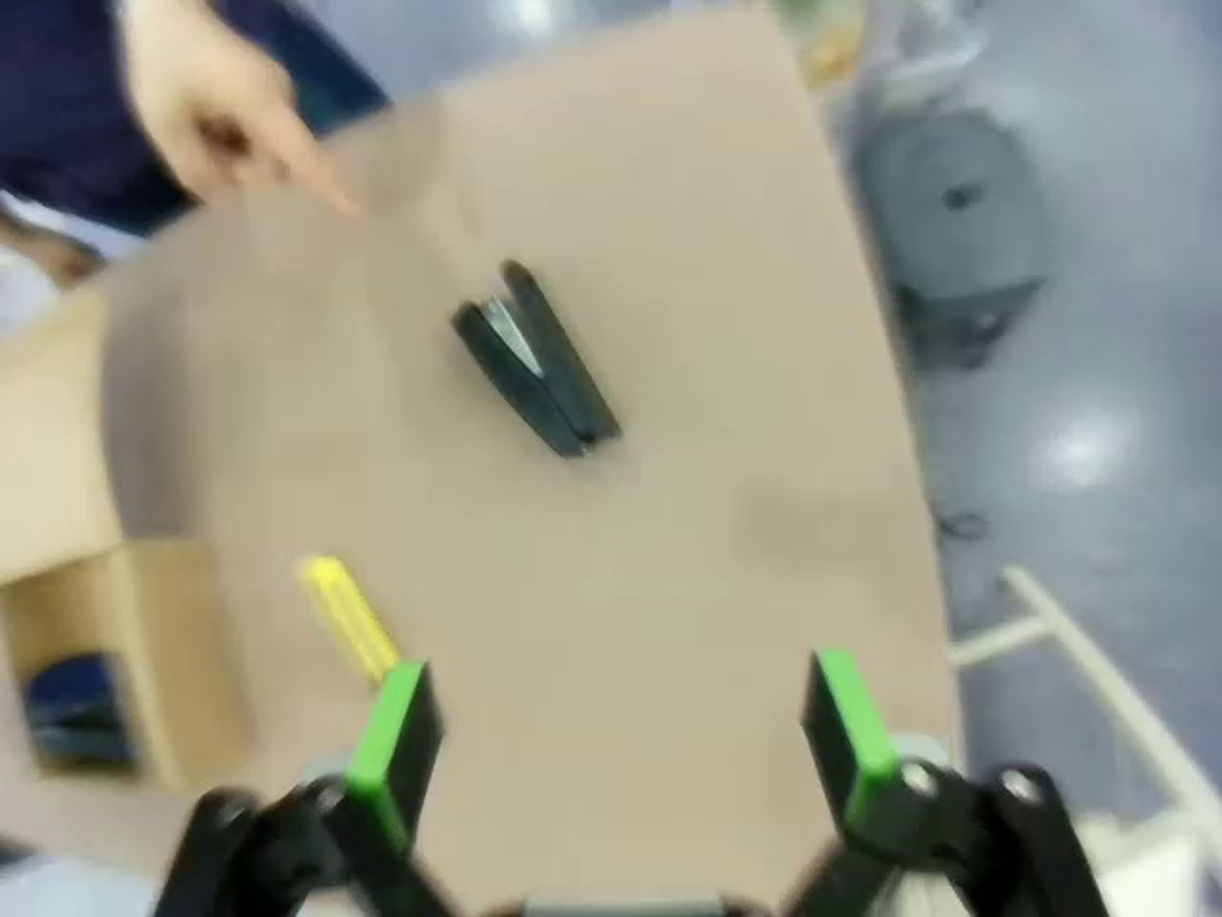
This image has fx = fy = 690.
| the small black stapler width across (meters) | 0.049 |
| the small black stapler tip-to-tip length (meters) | 0.108 |
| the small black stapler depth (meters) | 0.394 |
